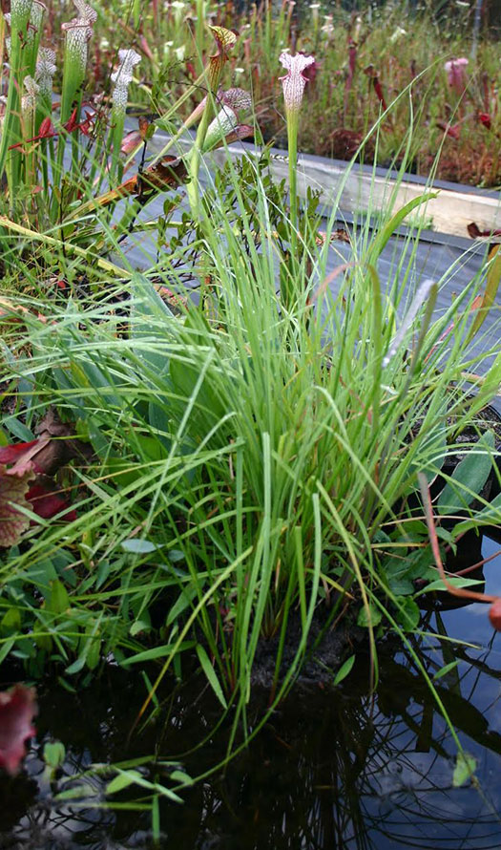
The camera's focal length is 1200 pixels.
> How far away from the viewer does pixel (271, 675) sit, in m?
Maybe 1.265 metres.
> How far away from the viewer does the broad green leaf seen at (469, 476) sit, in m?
Maybe 1.415 metres.
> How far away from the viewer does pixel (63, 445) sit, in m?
Maybe 1.300 metres.
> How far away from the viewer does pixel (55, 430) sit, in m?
Maybe 1.285 metres.
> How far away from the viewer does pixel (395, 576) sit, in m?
Maybe 1.338 metres.
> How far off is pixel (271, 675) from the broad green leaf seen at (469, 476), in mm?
That's roughly 346 millimetres.
